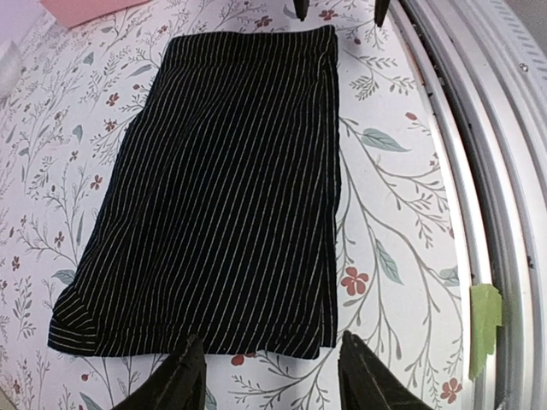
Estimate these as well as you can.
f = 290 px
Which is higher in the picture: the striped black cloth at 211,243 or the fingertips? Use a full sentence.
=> The striped black cloth at 211,243 is higher in the picture.
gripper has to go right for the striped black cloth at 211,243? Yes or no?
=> No
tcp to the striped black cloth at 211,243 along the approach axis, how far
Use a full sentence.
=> Along the gripper's pointing direction, the striped black cloth at 211,243 lies ahead of the fingertips by 8.0 centimeters.
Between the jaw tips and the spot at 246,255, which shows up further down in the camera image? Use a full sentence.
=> In the camera image, the jaw tips appear further down.
